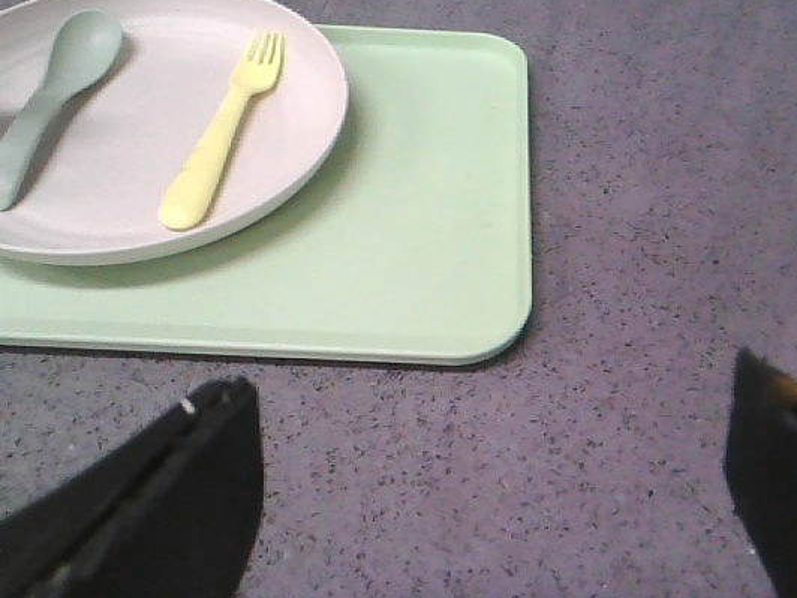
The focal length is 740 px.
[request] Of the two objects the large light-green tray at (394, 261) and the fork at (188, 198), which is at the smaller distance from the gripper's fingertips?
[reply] The large light-green tray
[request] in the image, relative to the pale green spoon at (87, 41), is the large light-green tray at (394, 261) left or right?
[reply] Right
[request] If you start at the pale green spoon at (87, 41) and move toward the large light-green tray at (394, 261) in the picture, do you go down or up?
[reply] Down
